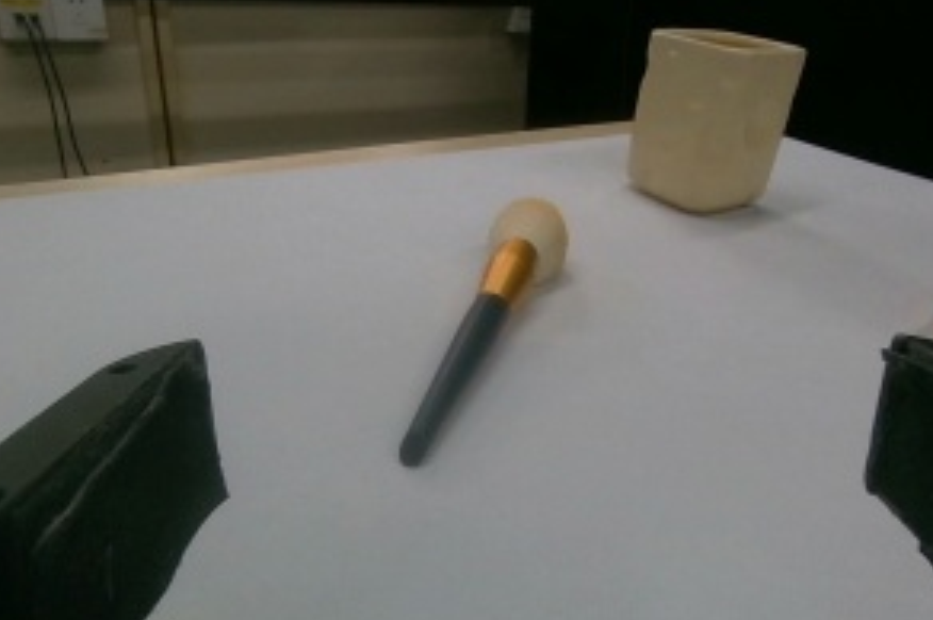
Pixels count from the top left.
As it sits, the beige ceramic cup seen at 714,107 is 10.8 centimeters tall.
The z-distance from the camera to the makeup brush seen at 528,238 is 33.8 centimeters.
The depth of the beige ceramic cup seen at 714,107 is 43.4 centimeters.
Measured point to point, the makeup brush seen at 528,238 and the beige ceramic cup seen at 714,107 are 18.3 centimeters apart.
